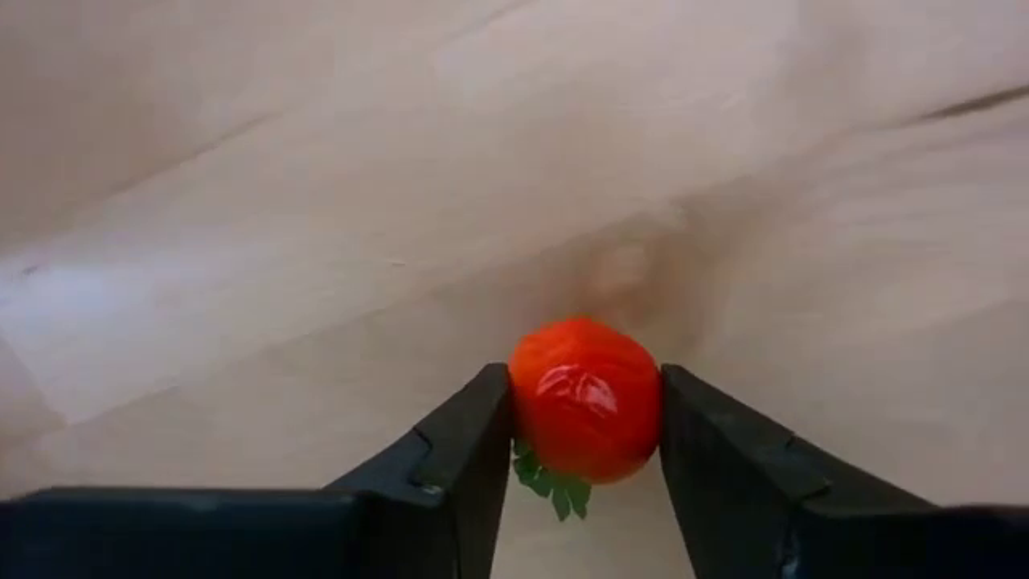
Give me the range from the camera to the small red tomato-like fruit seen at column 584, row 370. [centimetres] 9
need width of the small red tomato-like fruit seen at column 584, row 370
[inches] 1
